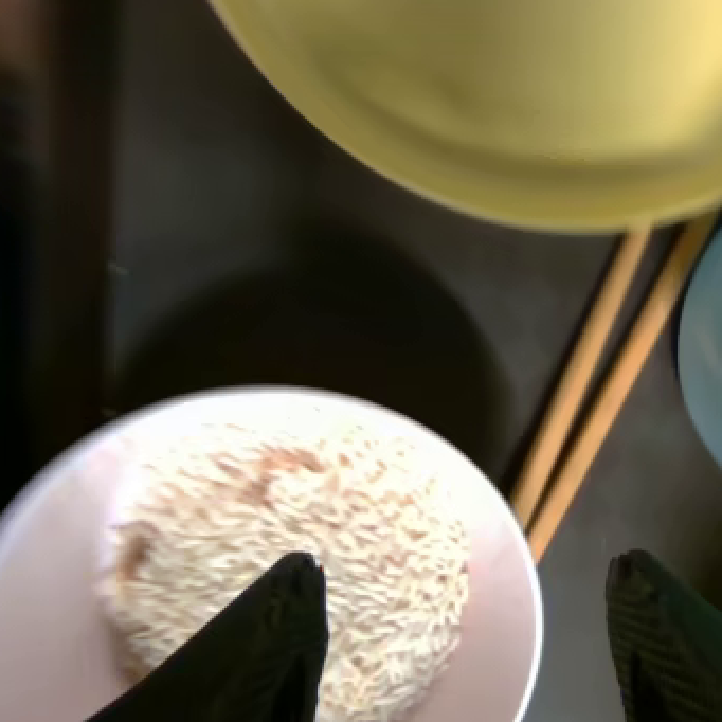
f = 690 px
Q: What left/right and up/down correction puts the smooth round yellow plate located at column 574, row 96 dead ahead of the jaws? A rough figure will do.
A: Right 0.03 m, up 0.05 m.
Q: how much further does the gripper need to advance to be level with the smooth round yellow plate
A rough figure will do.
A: Around 0.12 m.
